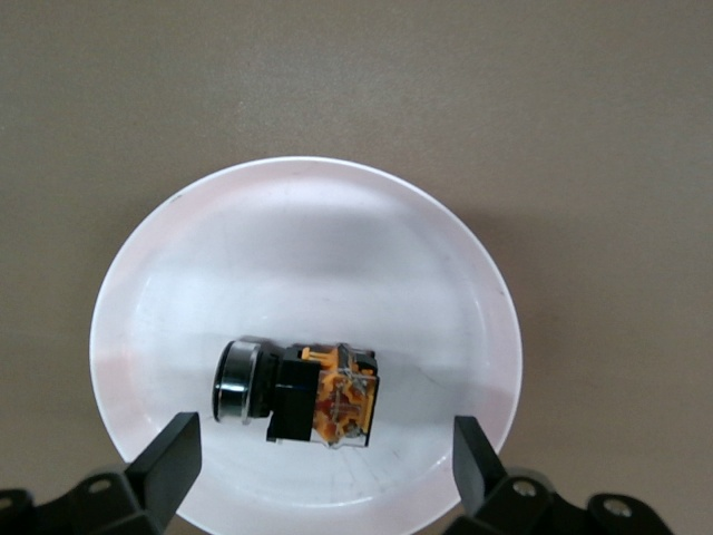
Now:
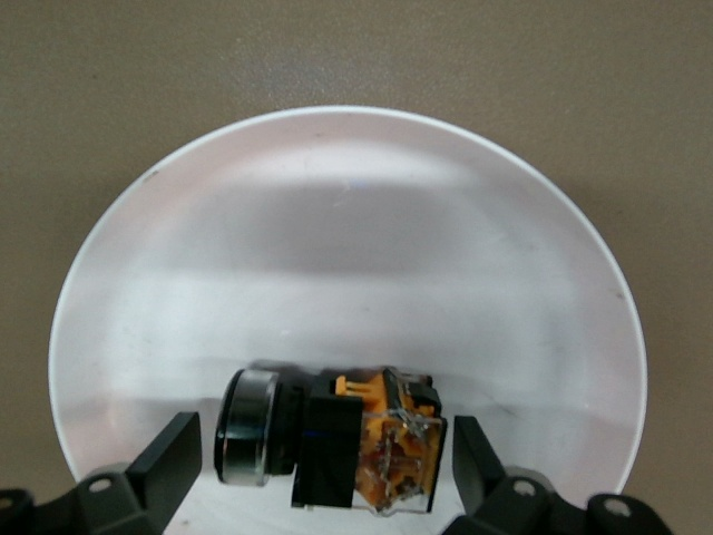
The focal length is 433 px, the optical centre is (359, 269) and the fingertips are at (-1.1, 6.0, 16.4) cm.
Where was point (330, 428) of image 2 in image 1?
[296, 382]
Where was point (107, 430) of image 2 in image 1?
[127, 386]
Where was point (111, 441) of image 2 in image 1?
[130, 395]
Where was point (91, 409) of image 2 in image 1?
[116, 368]
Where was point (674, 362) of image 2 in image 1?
[552, 346]
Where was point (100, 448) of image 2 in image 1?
[121, 399]
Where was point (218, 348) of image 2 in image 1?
[216, 325]
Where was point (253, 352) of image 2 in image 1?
[242, 329]
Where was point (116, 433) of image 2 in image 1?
[133, 388]
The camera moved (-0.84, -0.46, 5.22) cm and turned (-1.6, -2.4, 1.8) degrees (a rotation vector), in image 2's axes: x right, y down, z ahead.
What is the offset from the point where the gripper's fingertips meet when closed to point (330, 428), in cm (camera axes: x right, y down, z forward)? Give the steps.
Match in image 1: (296, 382)
Lens distortion: small
Corrected for the turn = (296, 382) rotated by (1.6, 2.4, -1.8) degrees = (318, 370)
Disparity in y = 370 - 428 = -58 px
Pixels from centre = 370 - 269 = 101 px
Depth = (focal length * move down - pixels from centre * move ahead) / disparity = (433 * (-0.46) - 101 * 5.22) / (-58) = (-199.18 - 527.22) / (-58) = -726.4 / (-58) = 12.5 cm
Right of the camera = (x - centre x) * depth / focal length = (330 - 359) * 12.5 / 433 = -0.8 cm
Down from the camera = (y - centre y) * depth / focal length = (428 - 269) * 12.5 / 433 = 4.6 cm
From the fingertips = (right, down, depth) - fingertips = (-0.8, 4.6, 12.5) - (-1.1, 6.0, 16.4) = (0.3, -1.4, -3.9) cm
Between the fingers? maybe
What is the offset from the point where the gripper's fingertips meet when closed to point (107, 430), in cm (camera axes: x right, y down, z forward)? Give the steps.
Match in image 1: (127, 386)
Lens distortion: small
Corrected for the turn = (127, 386) rotated by (1.6, 2.4, -1.8) degrees = (155, 378)
Disparity in y = 378 - 430 = -52 px
Pixels from centre = 378 - 269 = 109 px
Depth = (focal length * move down - pixels from centre * move ahead) / disparity = (433 * (-0.46) - 109 * 5.22) / (-52) = (-199.18 - 568.98) / (-52) = -768.16 / (-52) = 14.8 cm
Right of the camera = (x - centre x) * depth / focal length = (107 - 359) * 14.8 / 433 = -8.6 cm
Down from the camera = (y - centre y) * depth / focal length = (430 - 269) * 14.8 / 433 = 5.5 cm
From the fingertips = (right, down, depth) - fingertips = (-8.6, 5.5, 14.8) - (-1.1, 6.0, 16.4) = (-7.5, -0.5, -1.6) cm
Between the fingers? no
